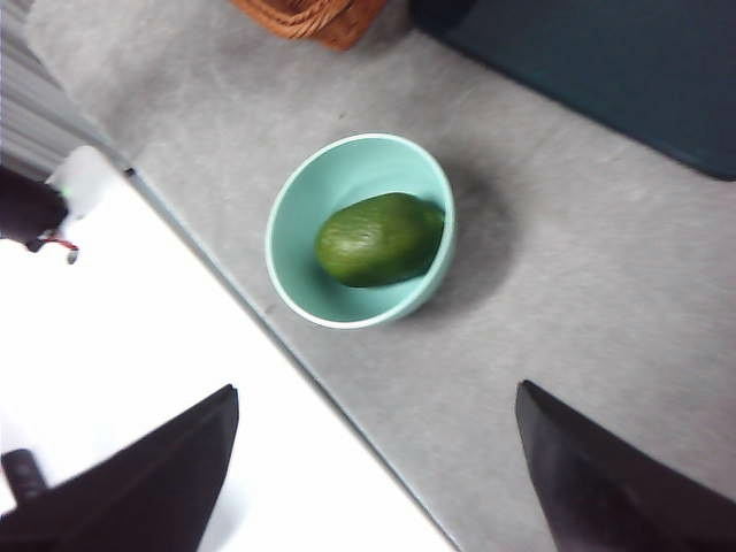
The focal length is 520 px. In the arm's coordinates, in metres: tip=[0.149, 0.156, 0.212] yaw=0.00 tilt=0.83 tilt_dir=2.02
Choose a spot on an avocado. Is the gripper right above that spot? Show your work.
Avocado: pixel (380, 238)
Where the gripper would land: (523, 439)
Offset right in the picture ≈ -0.062 m
Offset up in the picture ≈ 0.110 m
Picture right, in the arm's axes = (cos(yaw), sin(yaw)) = (cos(0.00), sin(0.00)) = (1.000, 0.000)
Picture up, in the arm's axes = (-sin(yaw), cos(yaw)) = (0.000, 1.000)
Move = offset right * picture right + offset up * picture up = -0.062 * (1.000, 0.000) + 0.110 * (0.000, 1.000) = (-0.062, 0.110) m
Goal = tip + move = (0.149, 0.156) + (-0.062, 0.110) = (0.087, 0.266) m
Distance to move = sqrt((-0.062)^2 + 0.110^2) = 0.126 m
Lined up (within 0.02 m)? 0.126 >= 0.02, so no
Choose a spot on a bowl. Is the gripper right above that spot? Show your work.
Bowl: pixel (312, 270)
Where the gripper would land: (523, 439)
Offset right in the picture ≈ -0.122 m
Offset up in the picture ≈ 0.107 m
Picture right, in the arm's axes = (cos(yaw), sin(yaw)) = (cos(0.00), sin(0.00)) = (1.000, 0.000)
Picture up, in the arm's axes = (-sin(yaw), cos(yaw)) = (0.000, 1.000)
Move = offset right * picture right + offset up * picture up = -0.122 * (1.000, 0.000) + 0.107 * (0.000, 1.000) = (-0.122, 0.107) m
Goal = tip + move = (0.149, 0.156) + (-0.122, 0.107) = (0.027, 0.263) m
Distance to move = sqrt((-0.122)^2 + 0.107^2) = 0.162 m
Lined up (within 0.02 m)? 0.162 >= 0.02, so no
